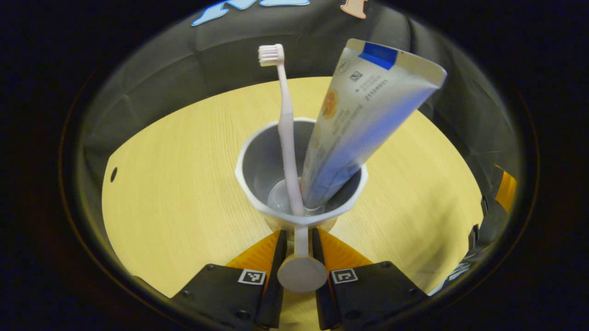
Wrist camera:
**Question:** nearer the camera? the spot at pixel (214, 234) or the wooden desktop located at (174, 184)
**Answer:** The spot at pixel (214, 234).

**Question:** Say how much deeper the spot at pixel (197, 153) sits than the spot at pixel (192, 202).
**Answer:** 0.045 metres.

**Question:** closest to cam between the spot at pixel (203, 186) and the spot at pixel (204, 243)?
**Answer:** The spot at pixel (204, 243).

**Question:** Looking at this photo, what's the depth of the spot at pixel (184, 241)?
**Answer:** 0.172 metres.

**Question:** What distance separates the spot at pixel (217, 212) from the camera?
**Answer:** 0.201 metres.

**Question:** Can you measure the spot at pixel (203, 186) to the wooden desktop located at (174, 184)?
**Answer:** 0.082 metres.

